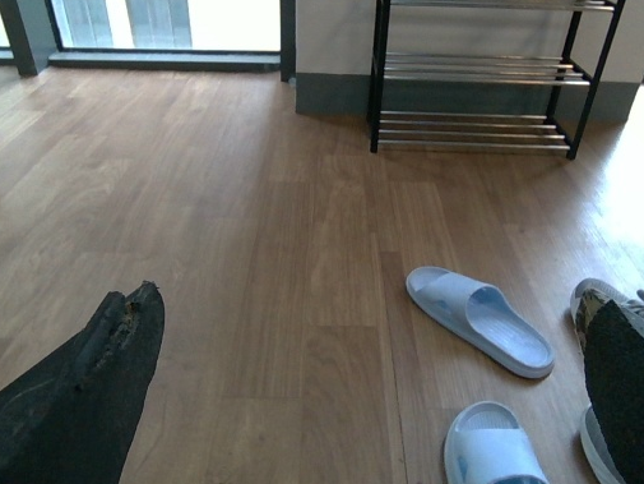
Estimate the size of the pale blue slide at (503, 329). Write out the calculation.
Actual size ≈ 23.8 cm
Edge pixels: (415, 270), (552, 362)
Size in the image = sqrt((552 - 415)^2 + (362 - 270)^2) = 165 px
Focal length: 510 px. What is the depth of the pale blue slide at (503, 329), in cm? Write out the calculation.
Depth = focal length * actual size / size in the image = 510 * 23.8 / 165 = 73.6 cm
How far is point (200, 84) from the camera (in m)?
1.627
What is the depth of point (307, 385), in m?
0.680
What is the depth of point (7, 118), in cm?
140.9
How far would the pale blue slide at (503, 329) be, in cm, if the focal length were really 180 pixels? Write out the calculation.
Depth = focal length * actual size / size in the image = 180 * 23.8 / 165 = 26.0 cm
